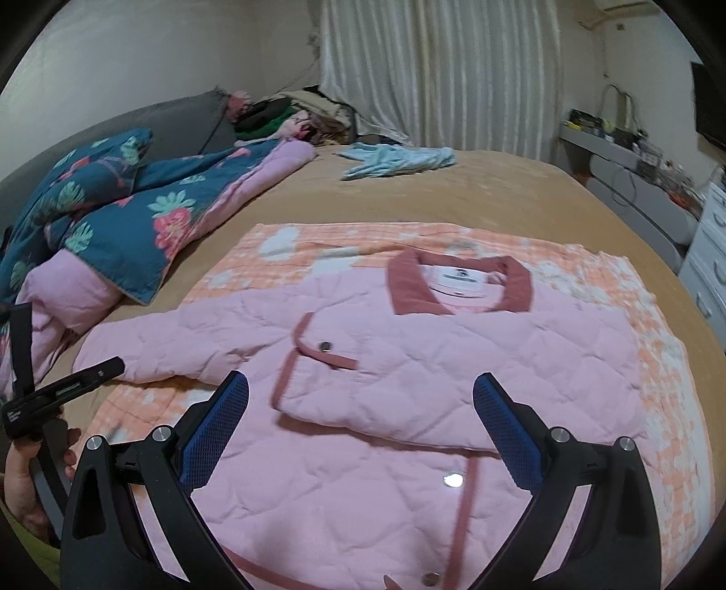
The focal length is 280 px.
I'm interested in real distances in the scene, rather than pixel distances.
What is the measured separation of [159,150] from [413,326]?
163.7cm

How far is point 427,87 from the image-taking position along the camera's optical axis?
6.149 ft

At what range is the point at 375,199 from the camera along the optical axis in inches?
30.55

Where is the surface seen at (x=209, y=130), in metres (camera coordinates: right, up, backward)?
(-1.007, 1.107, -1.399)

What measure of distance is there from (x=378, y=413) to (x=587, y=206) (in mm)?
1034

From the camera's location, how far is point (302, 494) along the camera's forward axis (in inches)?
7.76

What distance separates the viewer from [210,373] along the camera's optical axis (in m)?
0.31

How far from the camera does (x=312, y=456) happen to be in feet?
0.75

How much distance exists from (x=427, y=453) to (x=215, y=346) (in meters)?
0.29

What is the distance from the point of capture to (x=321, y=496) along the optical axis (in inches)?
7.72

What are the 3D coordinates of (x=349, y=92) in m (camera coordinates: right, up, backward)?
(-0.106, 1.869, -2.035)

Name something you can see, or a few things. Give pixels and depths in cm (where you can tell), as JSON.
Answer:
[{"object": "pink quilted jacket", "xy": [431, 363], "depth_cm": 26.2}, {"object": "dark pink collar", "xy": [410, 286], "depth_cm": 40.1}, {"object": "light blue cloth", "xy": [399, 159], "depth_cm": 98.1}, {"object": "orange checked blanket", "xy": [603, 282]}]

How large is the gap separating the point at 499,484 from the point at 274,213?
2.692 feet

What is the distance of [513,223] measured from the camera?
60.7 centimetres

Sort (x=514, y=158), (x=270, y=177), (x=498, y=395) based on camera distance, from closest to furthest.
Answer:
(x=498, y=395) → (x=270, y=177) → (x=514, y=158)

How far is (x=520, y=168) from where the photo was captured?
1.05 meters

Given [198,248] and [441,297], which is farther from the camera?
[198,248]

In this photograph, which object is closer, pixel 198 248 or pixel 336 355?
pixel 336 355
